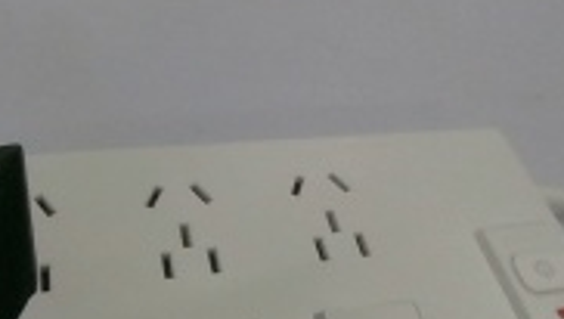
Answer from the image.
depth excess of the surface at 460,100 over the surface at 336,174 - 7.8 centimetres
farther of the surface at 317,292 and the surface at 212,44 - the surface at 212,44
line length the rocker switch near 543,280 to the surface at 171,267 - 10.7 centimetres
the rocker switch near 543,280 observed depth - 20.0 centimetres
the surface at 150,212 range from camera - 19.0 centimetres
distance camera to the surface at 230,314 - 17.4 centimetres
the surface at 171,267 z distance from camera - 18.0 centimetres
